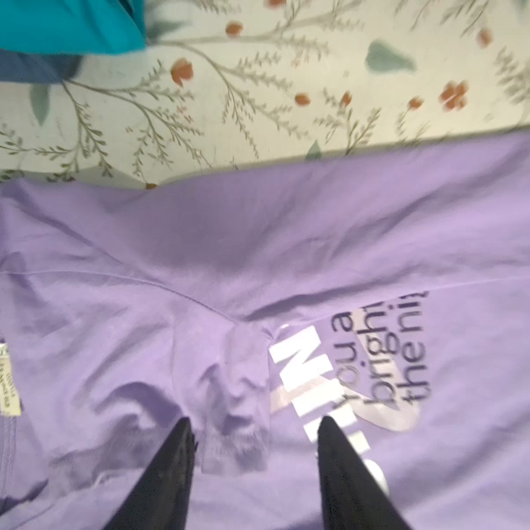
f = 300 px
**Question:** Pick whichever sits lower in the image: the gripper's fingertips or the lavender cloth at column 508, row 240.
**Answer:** In the image, the gripper's fingertips appear lower than the lavender cloth at column 508, row 240.

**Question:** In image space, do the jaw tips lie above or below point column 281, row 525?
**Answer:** The jaw tips appear above point column 281, row 525 in the 2D image.

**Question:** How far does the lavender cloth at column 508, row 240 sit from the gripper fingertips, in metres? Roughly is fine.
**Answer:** Around 0.19 metres to the lavender cloth at column 508, row 240.

